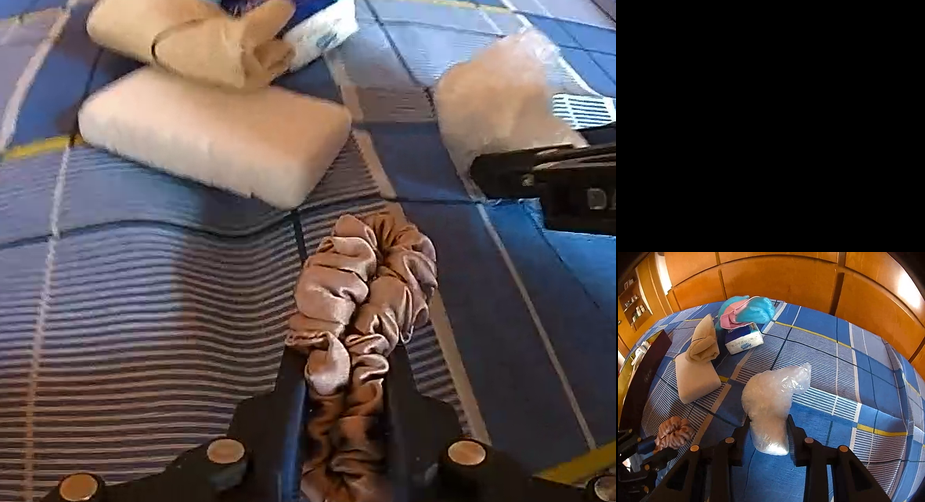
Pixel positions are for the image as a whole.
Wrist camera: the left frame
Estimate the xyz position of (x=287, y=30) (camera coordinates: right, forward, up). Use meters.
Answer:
(-0.011, 0.206, 0.101)

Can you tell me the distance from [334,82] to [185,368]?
151mm

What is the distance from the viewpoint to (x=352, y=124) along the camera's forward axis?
203 millimetres

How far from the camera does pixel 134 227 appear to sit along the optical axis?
6.36 inches

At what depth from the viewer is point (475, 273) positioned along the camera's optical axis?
161 mm

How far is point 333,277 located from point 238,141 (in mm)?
67

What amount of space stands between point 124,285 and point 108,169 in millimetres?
54

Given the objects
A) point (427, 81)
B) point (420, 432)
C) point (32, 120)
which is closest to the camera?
point (420, 432)

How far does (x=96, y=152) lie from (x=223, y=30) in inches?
2.77

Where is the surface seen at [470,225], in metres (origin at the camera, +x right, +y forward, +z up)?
(0.061, 0.174, 0.009)

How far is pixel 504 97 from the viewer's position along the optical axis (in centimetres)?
17.6

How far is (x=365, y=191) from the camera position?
0.179 m

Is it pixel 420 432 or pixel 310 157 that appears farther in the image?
pixel 310 157

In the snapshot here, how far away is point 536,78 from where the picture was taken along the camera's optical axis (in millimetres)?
177

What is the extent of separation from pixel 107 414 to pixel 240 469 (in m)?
0.067

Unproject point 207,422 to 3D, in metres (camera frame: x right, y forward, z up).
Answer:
(-0.028, 0.126, -0.047)

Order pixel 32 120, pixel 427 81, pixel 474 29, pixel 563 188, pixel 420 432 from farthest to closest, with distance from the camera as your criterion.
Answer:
1. pixel 474 29
2. pixel 427 81
3. pixel 32 120
4. pixel 563 188
5. pixel 420 432

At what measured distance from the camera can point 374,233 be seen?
132 millimetres

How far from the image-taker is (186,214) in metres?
0.168

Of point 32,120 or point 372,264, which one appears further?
point 32,120

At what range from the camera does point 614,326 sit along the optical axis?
151 millimetres

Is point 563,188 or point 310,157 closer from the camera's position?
point 563,188

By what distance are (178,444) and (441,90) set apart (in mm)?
163
